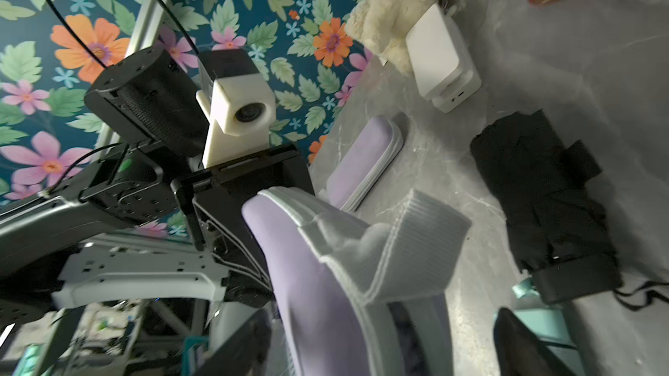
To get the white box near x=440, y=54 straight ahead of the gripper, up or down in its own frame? You'd move up.
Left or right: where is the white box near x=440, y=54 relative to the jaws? My answer: right.
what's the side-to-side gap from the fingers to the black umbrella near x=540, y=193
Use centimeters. 13.7 centimeters to the right or so.
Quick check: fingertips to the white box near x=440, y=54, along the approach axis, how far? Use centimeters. 33.0 centimeters ahead.
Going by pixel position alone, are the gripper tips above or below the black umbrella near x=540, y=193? In the picture, the gripper tips are below the black umbrella near x=540, y=193.
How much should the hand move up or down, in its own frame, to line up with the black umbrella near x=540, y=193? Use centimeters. Go 3.1 centimeters down.
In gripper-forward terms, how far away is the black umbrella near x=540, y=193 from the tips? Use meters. Close to 0.134 meters.
